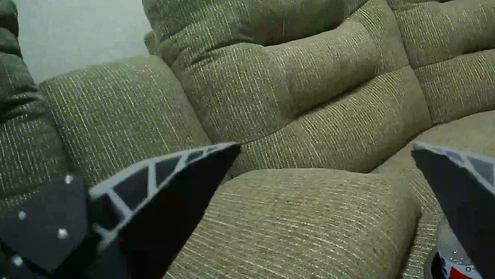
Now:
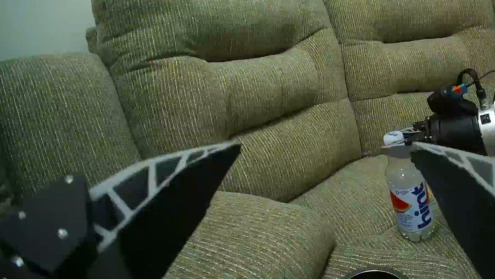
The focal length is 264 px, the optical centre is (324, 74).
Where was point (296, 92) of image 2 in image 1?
[356, 65]
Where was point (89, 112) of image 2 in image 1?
[157, 109]
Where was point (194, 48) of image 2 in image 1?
[249, 33]
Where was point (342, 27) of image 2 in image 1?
out of view
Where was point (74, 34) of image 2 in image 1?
[131, 41]
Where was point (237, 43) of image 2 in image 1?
[289, 24]
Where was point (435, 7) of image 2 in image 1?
out of view
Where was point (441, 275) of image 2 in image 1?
out of view
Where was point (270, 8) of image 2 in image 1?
out of view
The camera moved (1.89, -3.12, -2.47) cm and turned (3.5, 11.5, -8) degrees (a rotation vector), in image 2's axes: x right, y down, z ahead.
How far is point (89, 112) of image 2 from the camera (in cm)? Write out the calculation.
Match in image 1: (157, 109)
Lens distortion: too large to triangulate
Estimated depth ≈ 47.1 cm
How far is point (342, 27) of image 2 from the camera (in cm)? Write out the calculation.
Match in image 1: out of view, so can't triangulate
Estimated depth ≈ 99.3 cm
